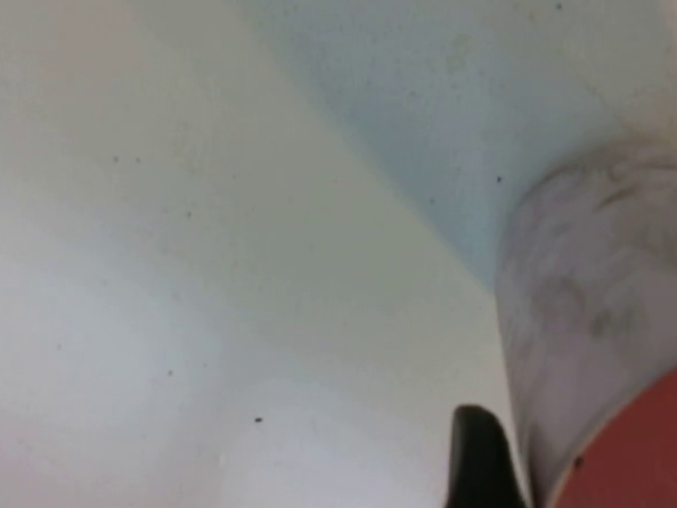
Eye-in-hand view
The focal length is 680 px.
distance the spot at pixel column 520, row 164 to the spot at pixel column 397, row 273 (millimetres): 42
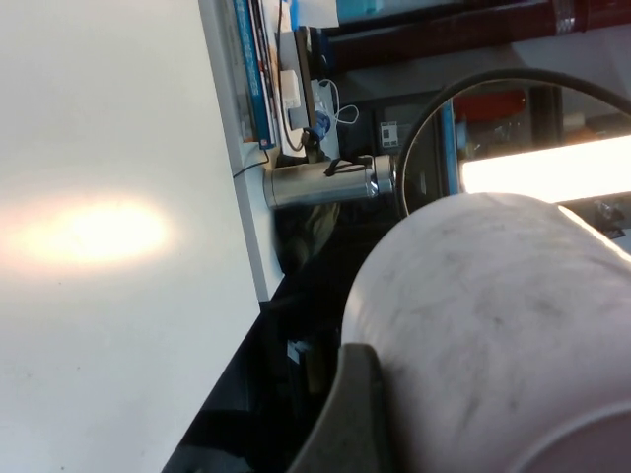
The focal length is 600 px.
distance the spot at pixel column 524, row 444 to the spot at pixel column 273, row 283 (millimetres): 851
